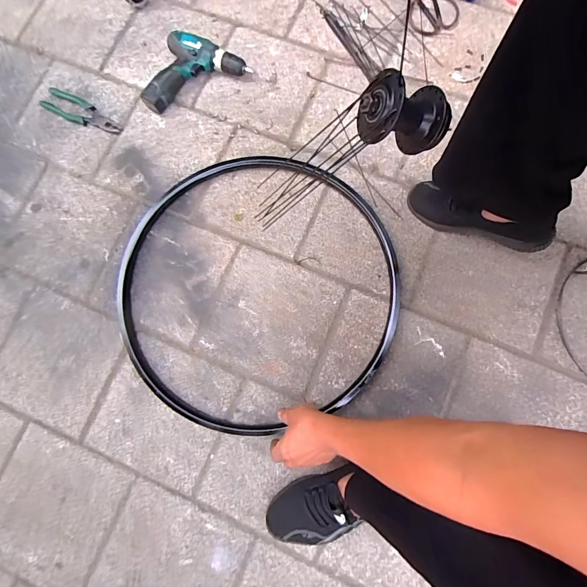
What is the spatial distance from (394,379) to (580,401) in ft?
1.10

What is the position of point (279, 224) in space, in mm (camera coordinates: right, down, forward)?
(-31, -148, 751)

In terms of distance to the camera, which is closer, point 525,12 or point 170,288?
point 525,12

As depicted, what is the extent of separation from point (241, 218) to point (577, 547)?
2.270ft

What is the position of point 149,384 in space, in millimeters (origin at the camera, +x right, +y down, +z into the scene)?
(-284, 179, 686)

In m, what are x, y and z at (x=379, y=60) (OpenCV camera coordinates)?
(0.199, -0.541, 0.811)

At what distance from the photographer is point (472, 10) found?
831 millimetres

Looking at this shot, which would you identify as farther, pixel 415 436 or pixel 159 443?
pixel 159 443

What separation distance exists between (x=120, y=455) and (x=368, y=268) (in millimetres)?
611

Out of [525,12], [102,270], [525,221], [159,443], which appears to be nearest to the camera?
[525,12]

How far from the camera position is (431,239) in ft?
2.38

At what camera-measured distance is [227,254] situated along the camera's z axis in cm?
73.9

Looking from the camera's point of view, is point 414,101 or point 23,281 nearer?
point 414,101

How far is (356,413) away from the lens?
66.4cm

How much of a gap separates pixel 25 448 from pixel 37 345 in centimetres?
19.8

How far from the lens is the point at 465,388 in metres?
0.67

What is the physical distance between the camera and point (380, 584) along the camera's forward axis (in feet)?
2.00

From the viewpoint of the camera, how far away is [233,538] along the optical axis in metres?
0.64

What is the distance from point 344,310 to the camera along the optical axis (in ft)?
2.32

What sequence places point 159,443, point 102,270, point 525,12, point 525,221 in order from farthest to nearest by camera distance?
point 102,270 > point 159,443 > point 525,221 > point 525,12

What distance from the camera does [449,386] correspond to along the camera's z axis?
0.67m

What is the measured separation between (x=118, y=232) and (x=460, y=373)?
76.6 centimetres

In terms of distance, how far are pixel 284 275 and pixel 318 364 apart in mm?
193
